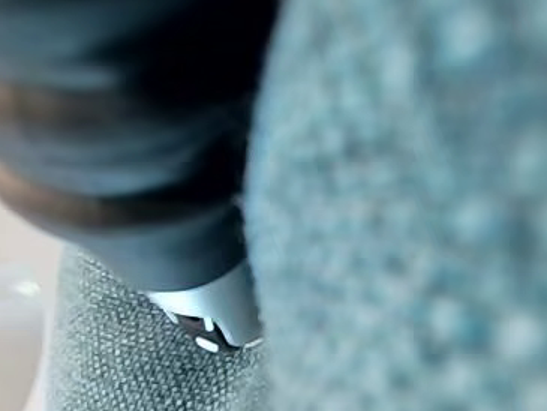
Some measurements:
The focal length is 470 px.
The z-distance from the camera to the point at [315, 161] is 5 cm.
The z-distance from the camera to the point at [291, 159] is 6 cm.
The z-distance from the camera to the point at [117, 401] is 9 cm.
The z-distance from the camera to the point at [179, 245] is 7 cm.
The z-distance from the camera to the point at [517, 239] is 4 cm.
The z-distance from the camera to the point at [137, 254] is 7 cm.
